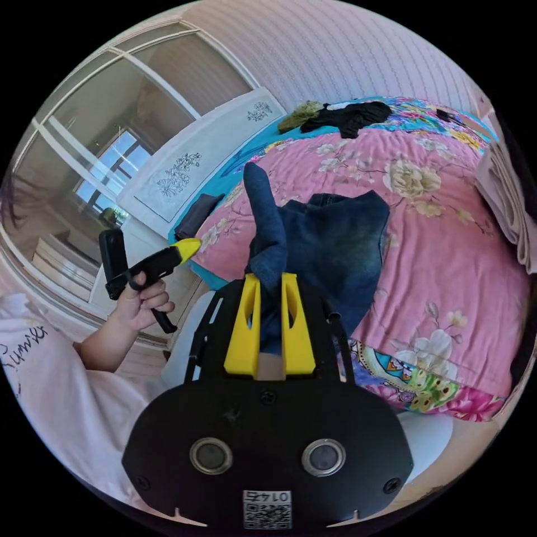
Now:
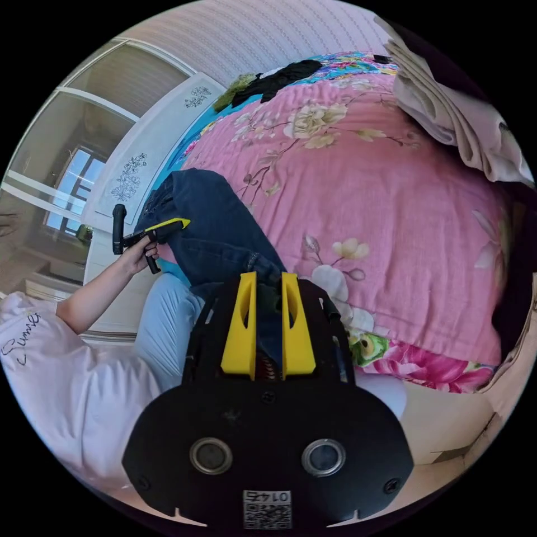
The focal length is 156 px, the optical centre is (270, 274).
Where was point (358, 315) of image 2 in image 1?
[450, 368]
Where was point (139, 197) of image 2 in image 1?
[184, 196]
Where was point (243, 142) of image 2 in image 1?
[336, 177]
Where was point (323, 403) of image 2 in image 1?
on the gripper
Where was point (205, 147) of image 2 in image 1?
[279, 167]
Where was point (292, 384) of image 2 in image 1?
on the gripper
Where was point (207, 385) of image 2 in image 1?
on the gripper
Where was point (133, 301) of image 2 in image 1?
hidden
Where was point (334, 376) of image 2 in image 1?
on the gripper
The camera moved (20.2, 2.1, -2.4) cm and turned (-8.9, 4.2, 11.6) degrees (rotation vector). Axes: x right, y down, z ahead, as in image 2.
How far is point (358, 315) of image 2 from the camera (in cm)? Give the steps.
Match in image 1: (450, 368)
Lens distortion: too large to triangulate
Depth: about 17.7 cm
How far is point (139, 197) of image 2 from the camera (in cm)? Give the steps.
Match in image 1: (184, 196)
Lens distortion: too large to triangulate
Depth: about 95.5 cm
